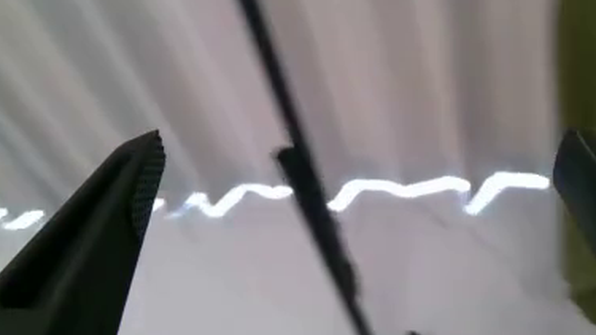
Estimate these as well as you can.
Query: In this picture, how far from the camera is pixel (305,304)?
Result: approximately 1275 millimeters
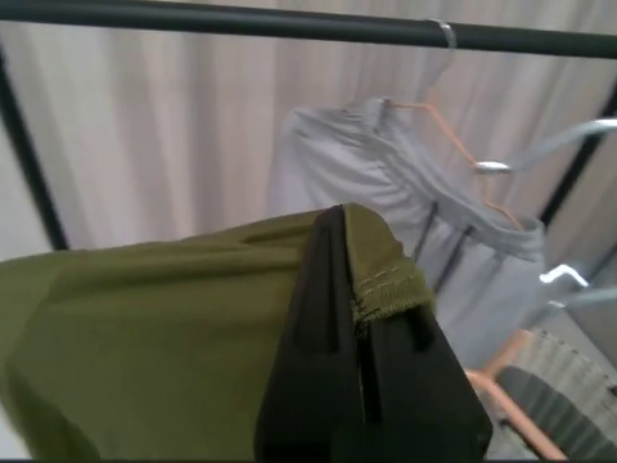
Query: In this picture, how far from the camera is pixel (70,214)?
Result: approximately 1212 millimeters
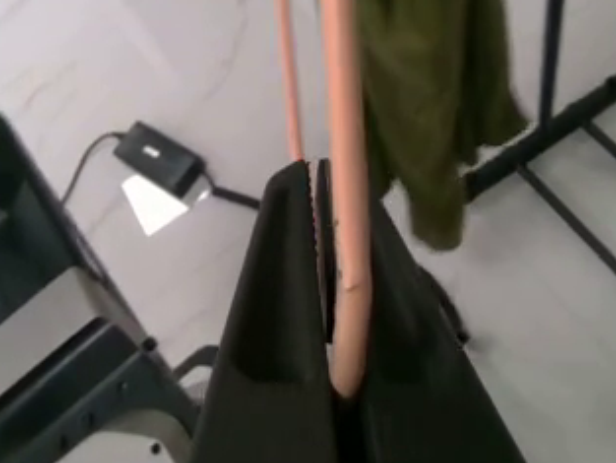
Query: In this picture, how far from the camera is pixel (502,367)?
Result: approximately 1063 millimeters
